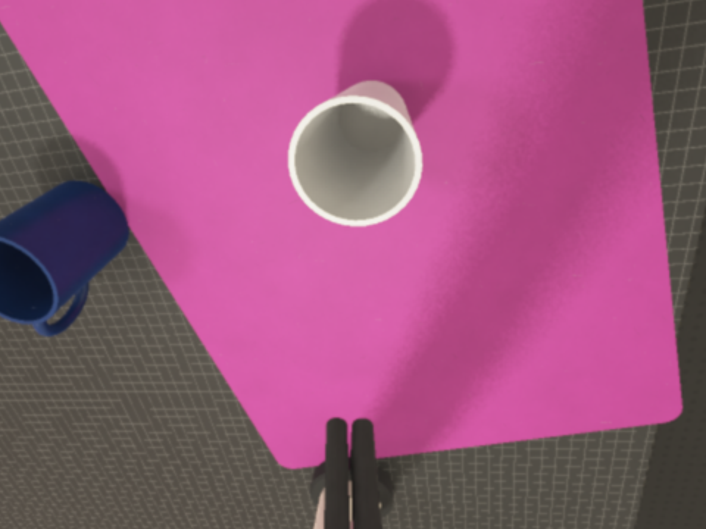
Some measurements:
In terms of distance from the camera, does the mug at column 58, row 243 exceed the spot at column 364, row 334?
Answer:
No
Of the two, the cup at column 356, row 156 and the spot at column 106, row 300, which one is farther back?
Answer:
The spot at column 106, row 300
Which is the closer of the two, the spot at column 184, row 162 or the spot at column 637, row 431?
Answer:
The spot at column 184, row 162
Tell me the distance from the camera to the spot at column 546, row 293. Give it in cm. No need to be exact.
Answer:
Approximately 40 cm
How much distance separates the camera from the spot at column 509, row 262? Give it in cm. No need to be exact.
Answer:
Approximately 39 cm
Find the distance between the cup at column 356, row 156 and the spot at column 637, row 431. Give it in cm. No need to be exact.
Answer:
Approximately 35 cm
